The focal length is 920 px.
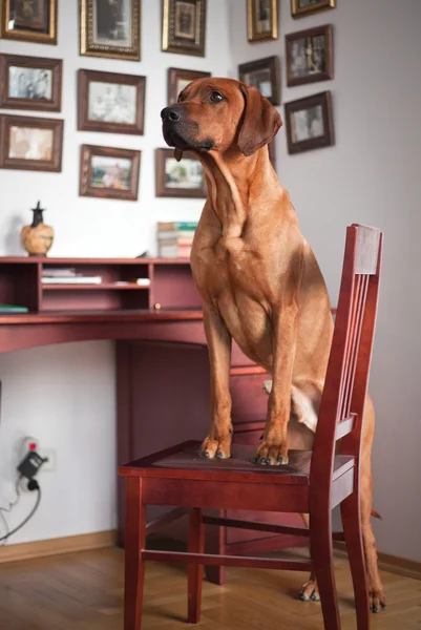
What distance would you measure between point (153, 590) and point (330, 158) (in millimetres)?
1824

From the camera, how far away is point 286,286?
245 cm

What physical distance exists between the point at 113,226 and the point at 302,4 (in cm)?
122

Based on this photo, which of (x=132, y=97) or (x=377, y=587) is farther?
(x=132, y=97)

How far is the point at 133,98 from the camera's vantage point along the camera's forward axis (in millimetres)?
3973

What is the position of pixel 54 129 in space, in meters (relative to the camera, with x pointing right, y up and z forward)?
(-0.64, 0.76, 3.78)

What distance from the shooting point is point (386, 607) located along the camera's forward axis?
3.01m

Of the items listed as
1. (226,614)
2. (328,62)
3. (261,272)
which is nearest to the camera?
(261,272)

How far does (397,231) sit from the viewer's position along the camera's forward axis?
3.42 m

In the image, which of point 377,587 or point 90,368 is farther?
point 90,368

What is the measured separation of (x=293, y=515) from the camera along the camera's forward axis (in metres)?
3.51

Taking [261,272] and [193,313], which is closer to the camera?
[261,272]

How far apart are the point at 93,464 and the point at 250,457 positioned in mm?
1581

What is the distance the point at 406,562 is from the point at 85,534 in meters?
1.33

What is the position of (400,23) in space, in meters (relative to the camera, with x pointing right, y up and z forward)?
(0.71, 1.08, 3.42)

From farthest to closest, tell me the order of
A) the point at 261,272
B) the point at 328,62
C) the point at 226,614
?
the point at 328,62 > the point at 226,614 > the point at 261,272

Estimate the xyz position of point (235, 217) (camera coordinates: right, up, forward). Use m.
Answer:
(0.07, 0.26, 2.44)

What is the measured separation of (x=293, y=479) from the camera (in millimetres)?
2246

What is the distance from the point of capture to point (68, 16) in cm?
379

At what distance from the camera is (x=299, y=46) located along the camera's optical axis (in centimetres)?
385

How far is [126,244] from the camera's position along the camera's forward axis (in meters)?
3.98

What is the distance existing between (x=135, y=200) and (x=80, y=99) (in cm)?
48

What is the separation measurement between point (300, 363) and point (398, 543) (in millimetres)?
1156
